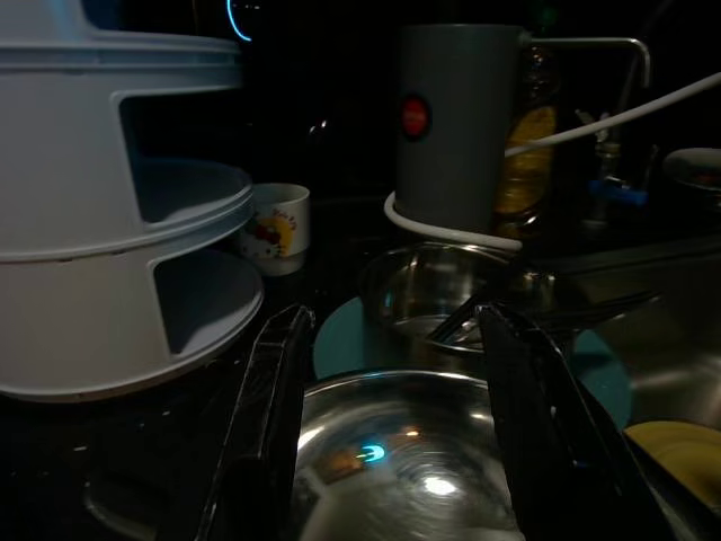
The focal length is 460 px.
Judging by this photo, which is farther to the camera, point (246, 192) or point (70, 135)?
point (246, 192)

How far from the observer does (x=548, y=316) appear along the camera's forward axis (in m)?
0.251

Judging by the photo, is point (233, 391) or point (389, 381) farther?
point (389, 381)

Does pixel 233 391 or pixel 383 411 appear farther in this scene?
pixel 383 411

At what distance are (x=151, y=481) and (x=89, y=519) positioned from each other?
0.032m

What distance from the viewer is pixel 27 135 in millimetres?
253

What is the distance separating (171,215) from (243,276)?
0.154 m

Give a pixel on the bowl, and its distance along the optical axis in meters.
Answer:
(416,452), 0.235 meters

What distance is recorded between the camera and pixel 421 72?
467 mm

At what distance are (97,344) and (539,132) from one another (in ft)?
1.758

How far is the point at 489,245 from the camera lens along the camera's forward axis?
51.2cm

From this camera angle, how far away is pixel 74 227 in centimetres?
27.4

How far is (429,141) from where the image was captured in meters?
0.489

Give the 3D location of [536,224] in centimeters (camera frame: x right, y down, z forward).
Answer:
(24.1, -5.4, 64.1)

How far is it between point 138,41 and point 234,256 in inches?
10.46

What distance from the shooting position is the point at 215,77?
329mm

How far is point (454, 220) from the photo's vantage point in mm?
518

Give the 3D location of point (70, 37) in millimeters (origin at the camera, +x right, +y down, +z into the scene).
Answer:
(-154, -118, 242)
